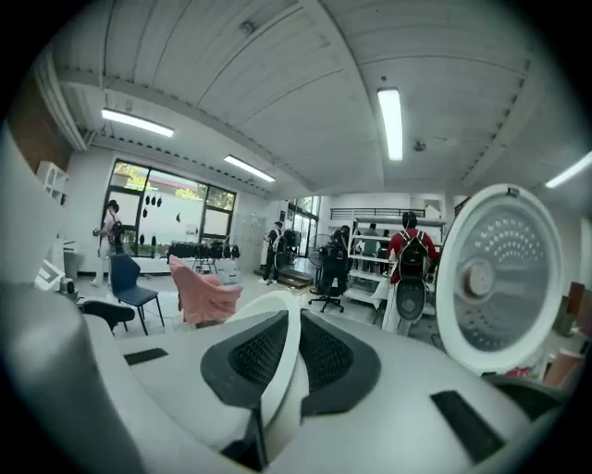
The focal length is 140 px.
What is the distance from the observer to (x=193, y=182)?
3199mm

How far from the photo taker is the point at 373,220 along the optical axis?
285.5 cm

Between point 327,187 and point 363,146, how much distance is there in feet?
5.874

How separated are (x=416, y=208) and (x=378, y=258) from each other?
6.710 m

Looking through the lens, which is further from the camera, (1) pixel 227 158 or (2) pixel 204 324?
(1) pixel 227 158

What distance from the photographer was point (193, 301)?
1.109 meters

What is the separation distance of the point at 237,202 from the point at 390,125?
14.055ft

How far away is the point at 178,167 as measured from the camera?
267.8 centimetres

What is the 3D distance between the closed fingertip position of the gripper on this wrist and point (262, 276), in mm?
4294

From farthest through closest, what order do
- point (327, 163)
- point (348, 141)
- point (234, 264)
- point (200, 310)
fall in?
1. point (234, 264)
2. point (327, 163)
3. point (348, 141)
4. point (200, 310)

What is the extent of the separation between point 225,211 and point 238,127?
9.196ft

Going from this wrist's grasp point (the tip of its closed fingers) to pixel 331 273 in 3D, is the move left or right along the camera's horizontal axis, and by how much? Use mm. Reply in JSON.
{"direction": "right", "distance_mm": 606}

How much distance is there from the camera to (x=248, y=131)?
1946 mm

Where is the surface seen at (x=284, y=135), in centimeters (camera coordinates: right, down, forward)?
(-19.6, -178.7, 201.4)

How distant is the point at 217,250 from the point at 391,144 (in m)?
3.458

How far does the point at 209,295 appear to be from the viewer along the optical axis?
117.6 centimetres

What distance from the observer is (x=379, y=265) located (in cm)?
361.9

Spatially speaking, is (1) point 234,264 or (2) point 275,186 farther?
(2) point 275,186

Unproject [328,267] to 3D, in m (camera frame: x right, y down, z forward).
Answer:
(0.549, 0.420, 2.293)

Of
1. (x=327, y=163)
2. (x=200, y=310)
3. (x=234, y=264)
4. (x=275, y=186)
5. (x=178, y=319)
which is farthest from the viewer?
(x=275, y=186)

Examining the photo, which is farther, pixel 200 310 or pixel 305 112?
pixel 305 112

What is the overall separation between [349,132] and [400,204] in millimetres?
7133

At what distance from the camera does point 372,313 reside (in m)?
2.266

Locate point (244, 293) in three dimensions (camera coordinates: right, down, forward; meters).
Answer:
(-1.066, 1.075, 2.712)

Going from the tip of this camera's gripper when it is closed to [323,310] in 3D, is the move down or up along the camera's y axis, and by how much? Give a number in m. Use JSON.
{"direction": "down", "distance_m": 1.124}

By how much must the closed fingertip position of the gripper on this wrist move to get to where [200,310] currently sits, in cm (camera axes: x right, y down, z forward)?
(-93.1, 61.8, 102.7)

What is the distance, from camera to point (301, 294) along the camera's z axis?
3.067m
